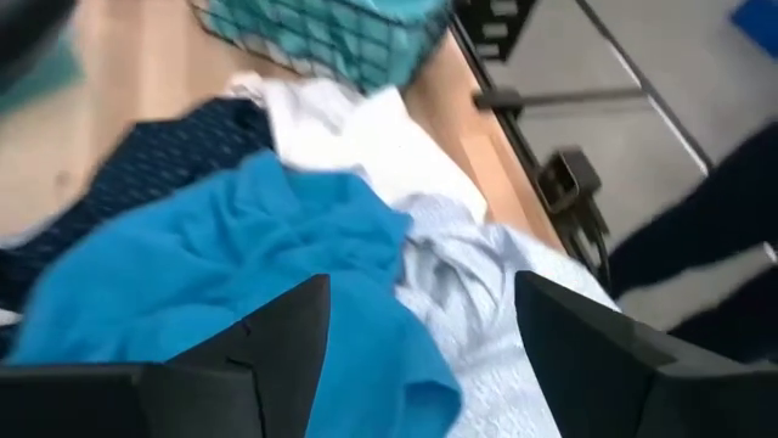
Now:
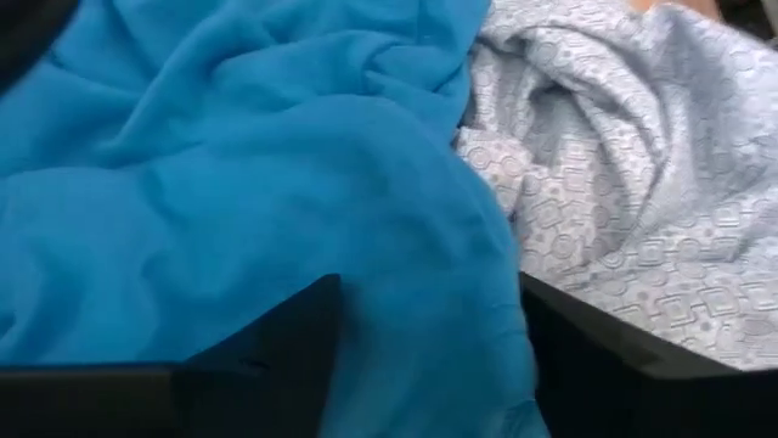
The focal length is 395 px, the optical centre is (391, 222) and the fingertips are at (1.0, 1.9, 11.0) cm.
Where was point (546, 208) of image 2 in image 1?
[441, 326]
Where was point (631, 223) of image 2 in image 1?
[484, 335]
